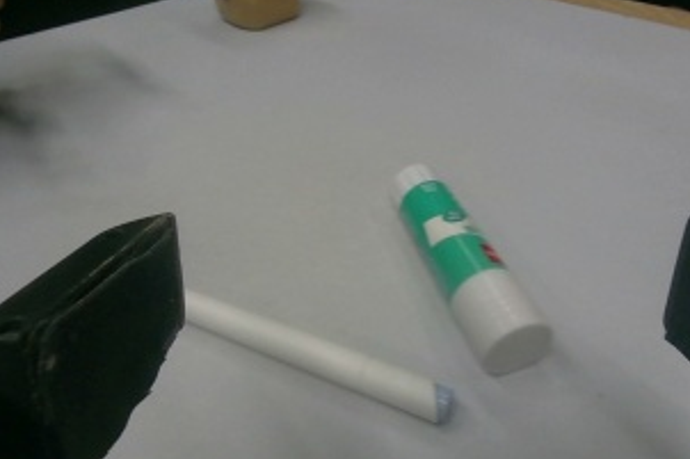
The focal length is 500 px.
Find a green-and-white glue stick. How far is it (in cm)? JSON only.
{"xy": [501, 323], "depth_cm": 15.7}
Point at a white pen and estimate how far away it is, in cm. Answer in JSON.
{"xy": [337, 364], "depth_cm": 16.5}
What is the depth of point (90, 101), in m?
0.359
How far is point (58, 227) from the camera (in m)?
0.251
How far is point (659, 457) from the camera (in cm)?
14.6
